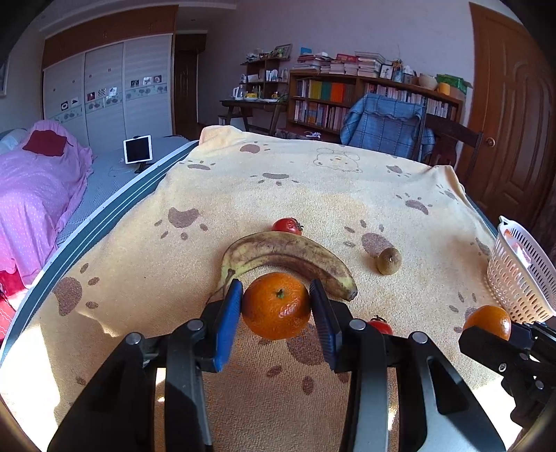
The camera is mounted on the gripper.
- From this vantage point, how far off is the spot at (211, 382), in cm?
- 11.1 cm
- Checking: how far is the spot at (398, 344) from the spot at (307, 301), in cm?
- 5.5 cm
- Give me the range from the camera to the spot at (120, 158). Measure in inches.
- 58.1 in
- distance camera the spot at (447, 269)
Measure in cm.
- 19.9 cm
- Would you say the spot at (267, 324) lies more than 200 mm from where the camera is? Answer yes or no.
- No
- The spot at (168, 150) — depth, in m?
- 1.608 m
